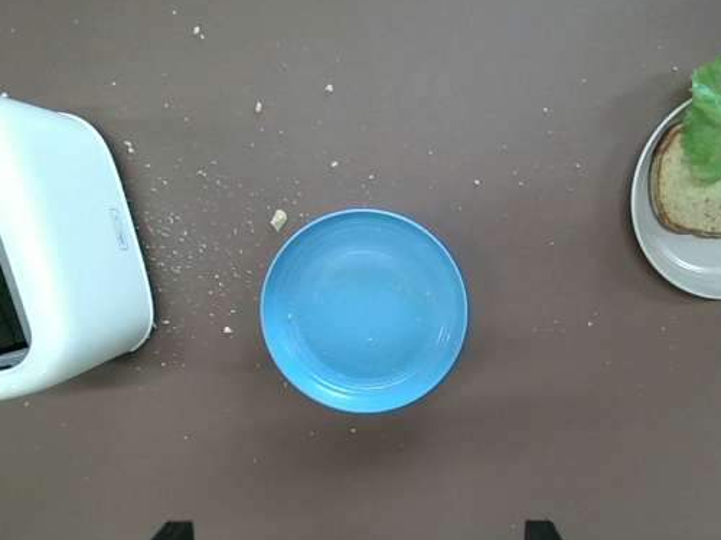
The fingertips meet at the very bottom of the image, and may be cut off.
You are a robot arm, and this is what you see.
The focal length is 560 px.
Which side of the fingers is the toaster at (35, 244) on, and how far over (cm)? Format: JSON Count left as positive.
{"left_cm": 24.6}
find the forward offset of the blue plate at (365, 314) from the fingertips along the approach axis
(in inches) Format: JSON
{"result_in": 15.6}
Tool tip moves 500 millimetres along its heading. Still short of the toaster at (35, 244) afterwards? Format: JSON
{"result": false}
